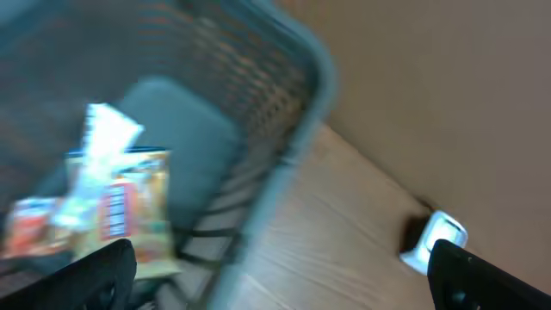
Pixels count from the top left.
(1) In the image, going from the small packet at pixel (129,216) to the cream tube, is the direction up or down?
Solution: up
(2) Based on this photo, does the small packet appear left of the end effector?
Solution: yes
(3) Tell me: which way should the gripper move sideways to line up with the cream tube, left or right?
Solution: left
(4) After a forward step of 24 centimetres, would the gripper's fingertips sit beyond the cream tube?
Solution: no
